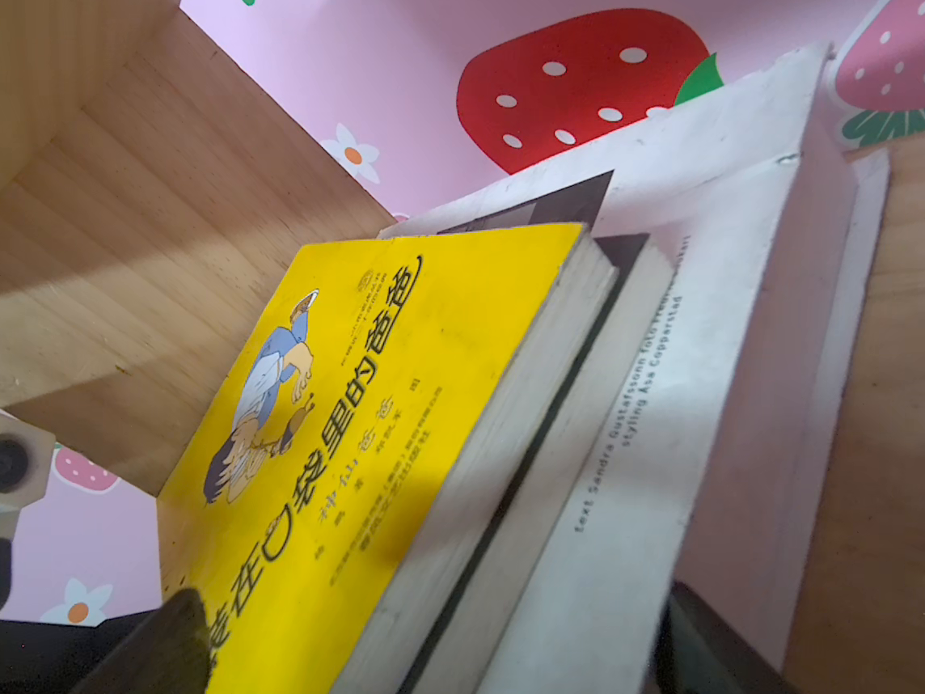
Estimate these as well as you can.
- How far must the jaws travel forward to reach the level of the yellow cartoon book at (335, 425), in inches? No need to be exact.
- 3 in from the fingertips.
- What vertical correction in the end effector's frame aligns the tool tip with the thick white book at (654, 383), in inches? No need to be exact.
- In gripper coordinates, the vertical correction needed to align with the thick white book at (654, 383) is 1 in up.
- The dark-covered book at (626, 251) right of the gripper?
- Yes.
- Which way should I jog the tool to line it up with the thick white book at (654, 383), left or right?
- Pretty sure it's right.
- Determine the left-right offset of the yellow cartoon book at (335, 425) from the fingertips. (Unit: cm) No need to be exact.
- Roughly 3 cm left for the yellow cartoon book at (335, 425).
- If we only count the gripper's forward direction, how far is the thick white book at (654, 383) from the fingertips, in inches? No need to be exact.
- About 1 in, forward only.
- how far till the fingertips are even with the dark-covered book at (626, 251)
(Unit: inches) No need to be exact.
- 2 in more.
